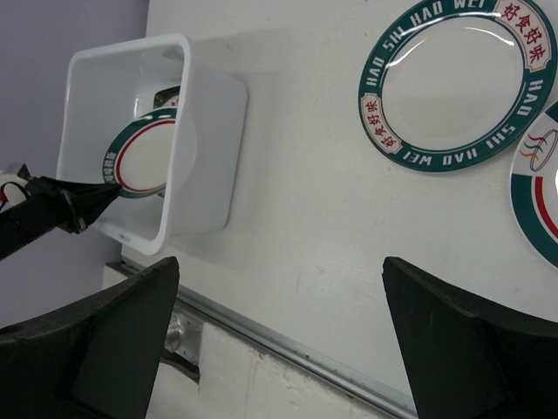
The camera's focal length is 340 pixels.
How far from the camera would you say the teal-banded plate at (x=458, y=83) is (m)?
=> 0.378 m
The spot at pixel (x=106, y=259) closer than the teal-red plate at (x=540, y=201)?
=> no
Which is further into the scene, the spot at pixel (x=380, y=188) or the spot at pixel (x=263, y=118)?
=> the spot at pixel (x=263, y=118)
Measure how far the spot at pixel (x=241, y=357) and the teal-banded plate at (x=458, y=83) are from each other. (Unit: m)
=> 0.500 m
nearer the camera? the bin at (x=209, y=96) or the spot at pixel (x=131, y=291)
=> the spot at pixel (x=131, y=291)
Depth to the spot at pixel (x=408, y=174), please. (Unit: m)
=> 0.412 m
